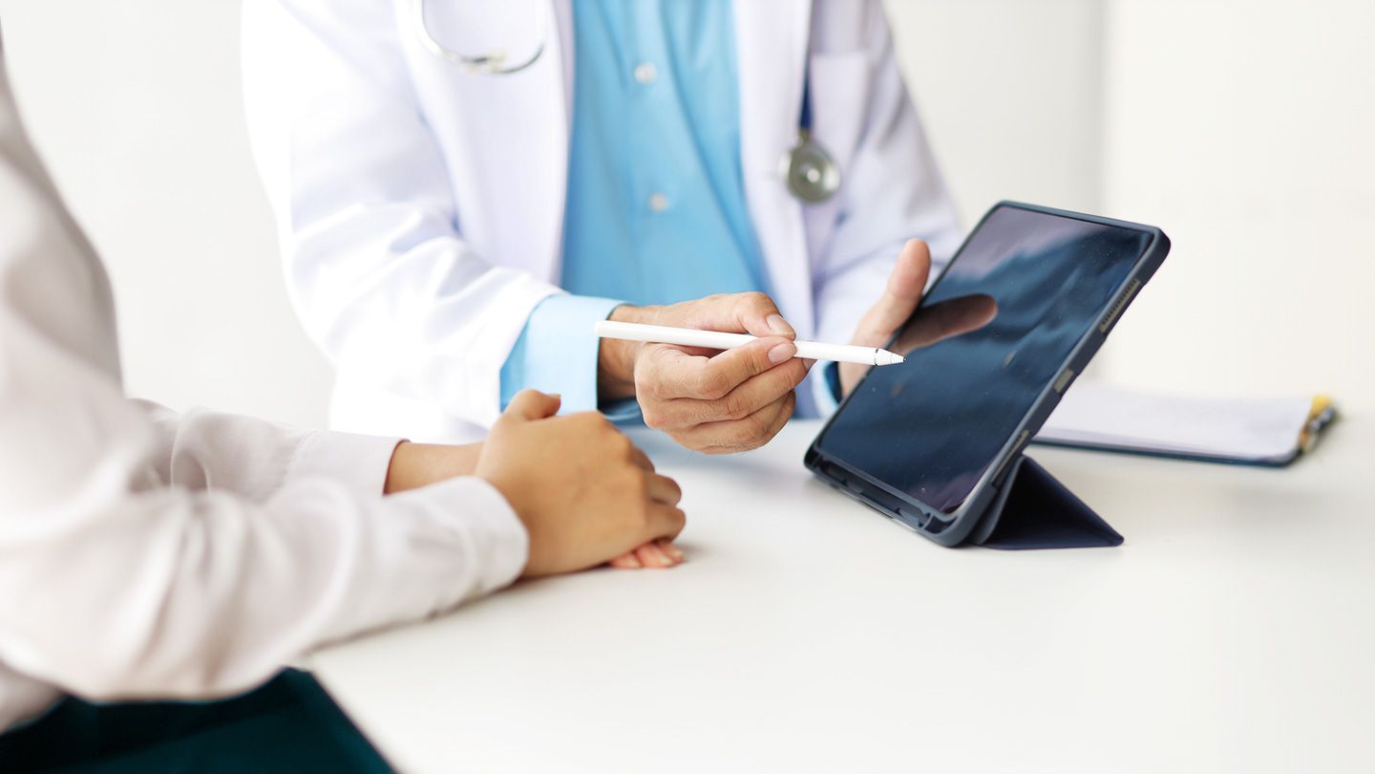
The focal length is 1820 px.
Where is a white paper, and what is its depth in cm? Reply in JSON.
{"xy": [1180, 424], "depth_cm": 116.2}
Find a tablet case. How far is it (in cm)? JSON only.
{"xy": [1040, 514], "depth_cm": 91.4}
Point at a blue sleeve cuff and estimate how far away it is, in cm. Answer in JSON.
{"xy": [559, 352], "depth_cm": 110.4}
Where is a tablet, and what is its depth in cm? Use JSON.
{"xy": [984, 369], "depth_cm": 93.3}
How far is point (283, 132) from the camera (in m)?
1.21
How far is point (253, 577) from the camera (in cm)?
74.8
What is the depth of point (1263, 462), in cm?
106.9
